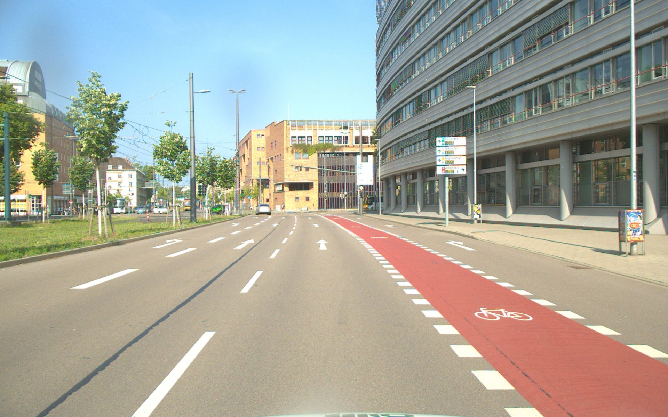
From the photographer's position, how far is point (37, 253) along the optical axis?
47.8 ft

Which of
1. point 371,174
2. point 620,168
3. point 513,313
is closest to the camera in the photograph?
point 513,313

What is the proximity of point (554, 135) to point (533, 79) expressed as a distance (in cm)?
382

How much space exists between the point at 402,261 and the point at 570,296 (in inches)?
225

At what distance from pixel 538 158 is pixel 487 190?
7254 mm

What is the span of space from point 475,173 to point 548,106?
6529 mm

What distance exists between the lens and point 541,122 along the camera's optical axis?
1174 inches

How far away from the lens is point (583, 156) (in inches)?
1106

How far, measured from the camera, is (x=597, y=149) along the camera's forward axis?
89.9ft

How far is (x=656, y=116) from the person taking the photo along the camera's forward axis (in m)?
21.9

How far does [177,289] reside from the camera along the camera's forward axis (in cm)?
972

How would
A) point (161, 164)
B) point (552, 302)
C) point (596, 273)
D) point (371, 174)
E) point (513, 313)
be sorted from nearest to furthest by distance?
1. point (513, 313)
2. point (552, 302)
3. point (596, 273)
4. point (161, 164)
5. point (371, 174)

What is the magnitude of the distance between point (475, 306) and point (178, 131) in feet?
92.7

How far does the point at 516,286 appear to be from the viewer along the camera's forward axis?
34.7 ft

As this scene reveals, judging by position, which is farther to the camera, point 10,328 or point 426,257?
point 426,257

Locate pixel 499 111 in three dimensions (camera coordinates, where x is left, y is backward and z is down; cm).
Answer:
(-986, -3468, -555)

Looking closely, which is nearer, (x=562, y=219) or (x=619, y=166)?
(x=562, y=219)

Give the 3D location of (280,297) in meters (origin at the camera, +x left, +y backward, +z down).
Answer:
(0.94, -9.05, 1.42)

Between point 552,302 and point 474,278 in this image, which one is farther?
point 474,278

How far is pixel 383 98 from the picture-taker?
221 feet

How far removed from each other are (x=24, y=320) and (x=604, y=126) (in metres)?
24.3

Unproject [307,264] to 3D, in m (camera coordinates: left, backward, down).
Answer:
(0.78, -13.70, 1.39)

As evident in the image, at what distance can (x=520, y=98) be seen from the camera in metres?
32.9
